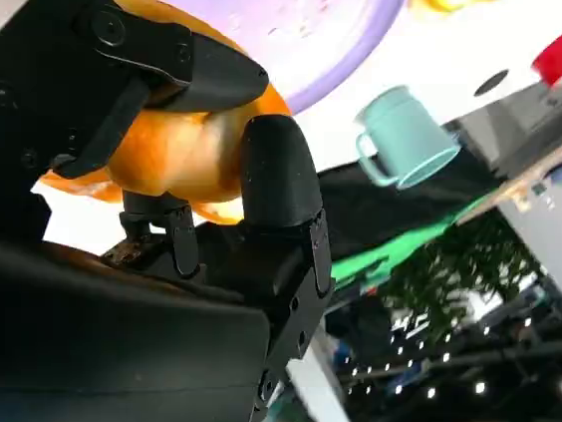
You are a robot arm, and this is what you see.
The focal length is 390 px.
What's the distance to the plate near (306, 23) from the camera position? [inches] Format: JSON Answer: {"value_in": 10.3}
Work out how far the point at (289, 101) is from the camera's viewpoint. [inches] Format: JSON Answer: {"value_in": 12.8}
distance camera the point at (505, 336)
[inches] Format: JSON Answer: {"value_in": 102.7}
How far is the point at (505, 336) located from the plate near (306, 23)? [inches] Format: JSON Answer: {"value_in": 116.0}
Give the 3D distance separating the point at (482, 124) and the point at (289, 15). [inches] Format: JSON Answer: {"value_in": 44.0}
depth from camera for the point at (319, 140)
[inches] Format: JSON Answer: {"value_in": 17.7}
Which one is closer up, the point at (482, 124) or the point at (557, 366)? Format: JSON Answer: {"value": "point at (482, 124)"}
